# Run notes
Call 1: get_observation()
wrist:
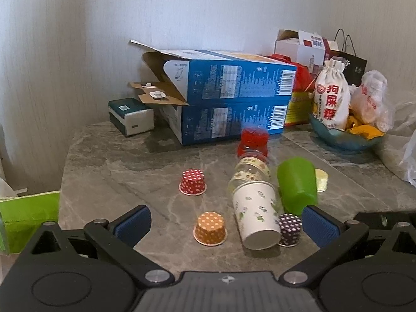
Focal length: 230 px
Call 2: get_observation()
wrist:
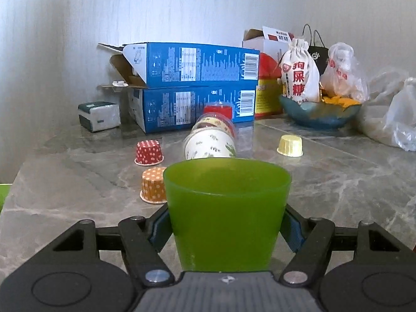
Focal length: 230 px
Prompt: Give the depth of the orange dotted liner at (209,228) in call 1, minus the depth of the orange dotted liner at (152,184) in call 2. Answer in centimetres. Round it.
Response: 5 centimetres

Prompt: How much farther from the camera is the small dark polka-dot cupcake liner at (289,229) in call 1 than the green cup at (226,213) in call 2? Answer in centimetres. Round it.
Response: 21 centimetres

